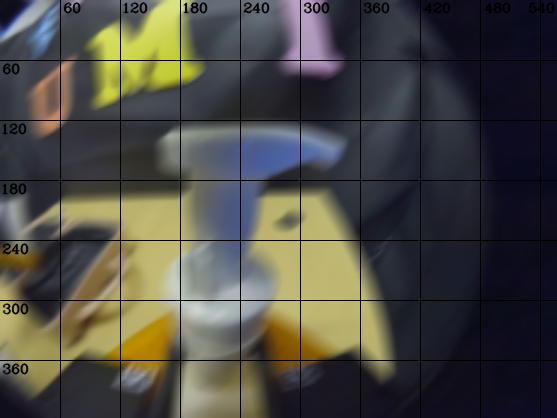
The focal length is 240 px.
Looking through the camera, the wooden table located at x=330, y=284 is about 45 cm away.
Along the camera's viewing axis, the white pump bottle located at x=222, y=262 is 8 cm out.
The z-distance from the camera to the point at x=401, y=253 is 90 cm.
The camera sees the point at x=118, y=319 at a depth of 33 cm.
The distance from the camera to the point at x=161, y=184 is 72 cm.
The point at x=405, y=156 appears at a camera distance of 75 cm.
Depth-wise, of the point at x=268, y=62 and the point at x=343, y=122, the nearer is the point at x=268, y=62.
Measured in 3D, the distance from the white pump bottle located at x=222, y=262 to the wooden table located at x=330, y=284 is 42 cm.
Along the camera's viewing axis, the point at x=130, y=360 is 7 cm out.
